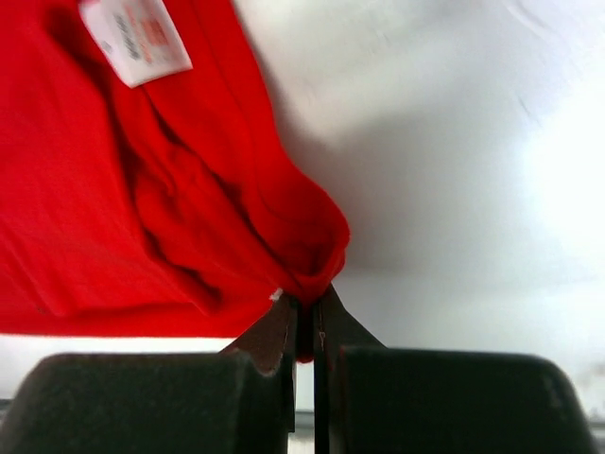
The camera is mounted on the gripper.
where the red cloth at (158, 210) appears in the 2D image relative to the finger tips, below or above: Above.
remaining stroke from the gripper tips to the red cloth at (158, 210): 1.3 inches.
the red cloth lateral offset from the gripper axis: Left 2.5 inches.
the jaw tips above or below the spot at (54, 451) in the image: Above.
